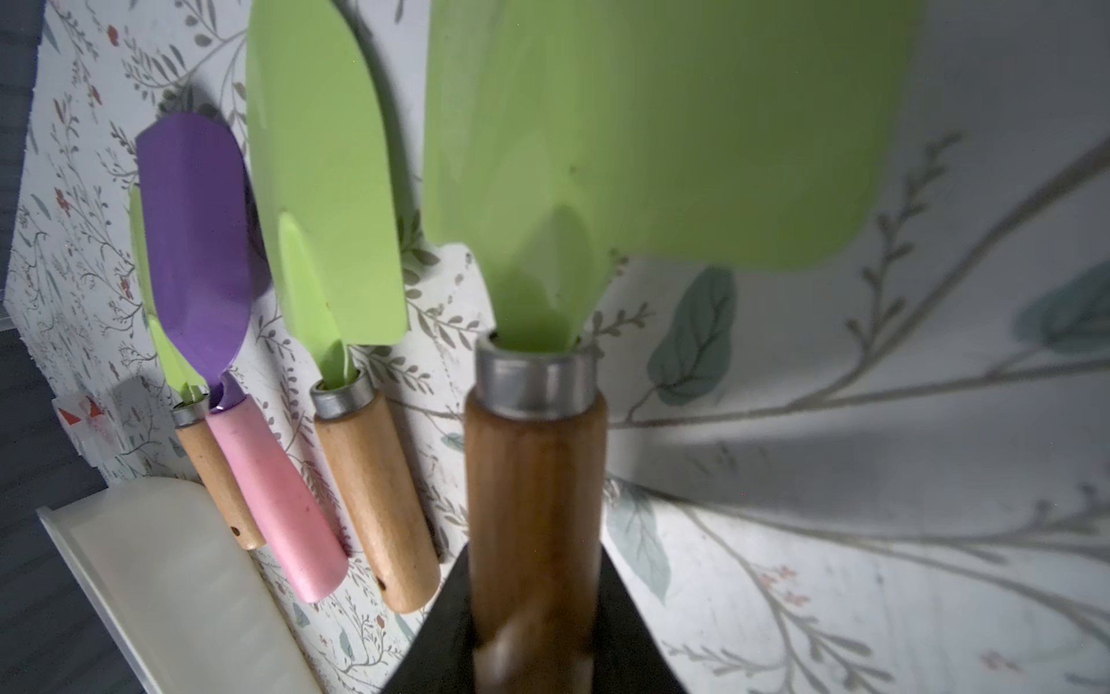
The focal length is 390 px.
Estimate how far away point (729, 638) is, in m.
0.097
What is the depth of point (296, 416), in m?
0.184
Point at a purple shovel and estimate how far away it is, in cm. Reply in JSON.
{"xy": [191, 160], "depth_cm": 13.2}
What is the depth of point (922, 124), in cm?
5.3
